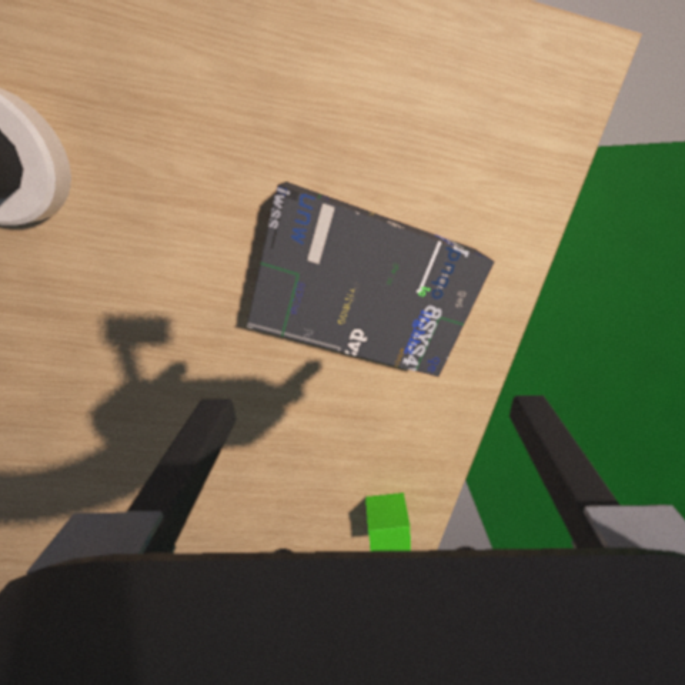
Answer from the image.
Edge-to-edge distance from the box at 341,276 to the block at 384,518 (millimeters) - 196 millimetres
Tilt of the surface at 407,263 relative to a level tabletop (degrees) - 0°
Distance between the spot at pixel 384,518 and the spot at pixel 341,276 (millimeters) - 294 millimetres
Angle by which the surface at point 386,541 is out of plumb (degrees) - 90°
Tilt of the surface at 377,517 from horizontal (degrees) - 90°
